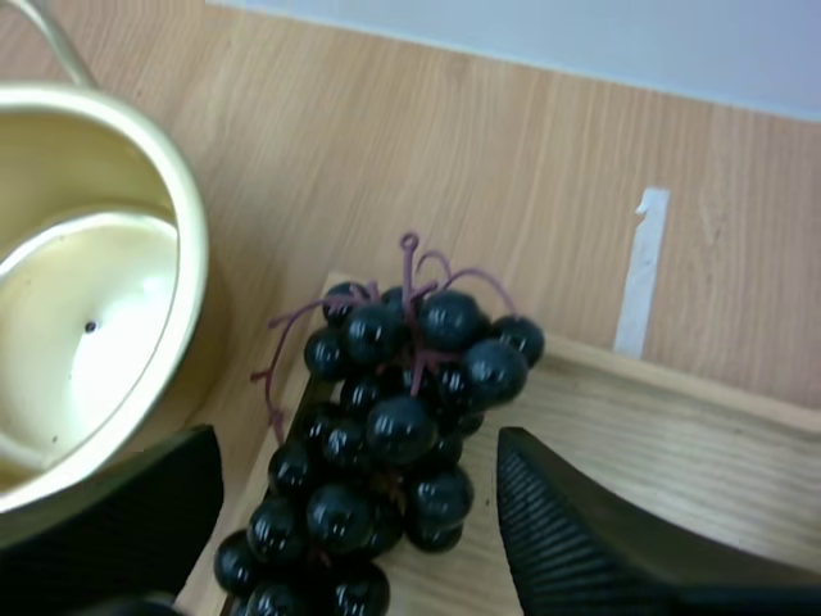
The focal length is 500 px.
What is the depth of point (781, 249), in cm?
22.5
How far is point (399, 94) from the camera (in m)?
0.262
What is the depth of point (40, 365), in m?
0.226
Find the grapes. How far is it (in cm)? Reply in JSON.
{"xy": [399, 425], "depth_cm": 14.4}
